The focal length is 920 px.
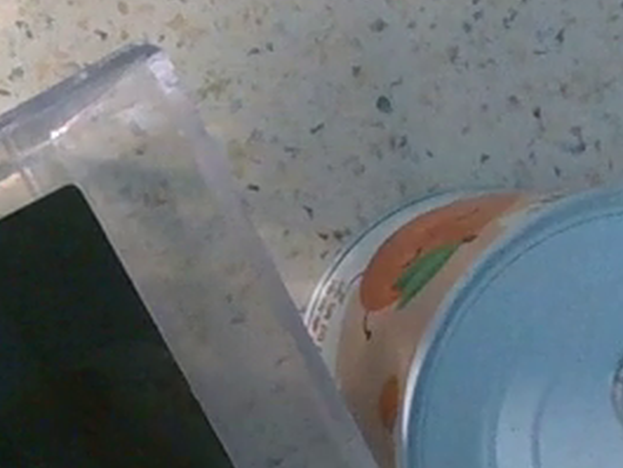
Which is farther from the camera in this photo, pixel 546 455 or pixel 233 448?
pixel 233 448

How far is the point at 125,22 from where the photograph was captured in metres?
0.177

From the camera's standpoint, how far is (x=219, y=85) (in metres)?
0.182

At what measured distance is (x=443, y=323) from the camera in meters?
0.131

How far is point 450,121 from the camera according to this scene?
7.69 inches

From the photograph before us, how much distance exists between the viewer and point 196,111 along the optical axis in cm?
17.9

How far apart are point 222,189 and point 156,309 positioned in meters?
0.027

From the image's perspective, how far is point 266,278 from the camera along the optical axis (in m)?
0.185

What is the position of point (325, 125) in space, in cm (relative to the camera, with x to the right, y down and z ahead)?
(0.2, -2.1, 18.8)

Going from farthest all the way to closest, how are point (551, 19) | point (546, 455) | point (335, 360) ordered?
1. point (551, 19)
2. point (335, 360)
3. point (546, 455)

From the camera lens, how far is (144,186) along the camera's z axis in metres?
0.177

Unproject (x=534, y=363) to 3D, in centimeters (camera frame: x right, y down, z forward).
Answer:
(3.2, 1.9, 13.7)

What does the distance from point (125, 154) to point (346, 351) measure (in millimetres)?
57

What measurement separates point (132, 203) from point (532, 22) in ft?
0.298

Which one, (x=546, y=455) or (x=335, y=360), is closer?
(x=546, y=455)

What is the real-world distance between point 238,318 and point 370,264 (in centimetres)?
3.1

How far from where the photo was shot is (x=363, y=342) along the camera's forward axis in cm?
15.4
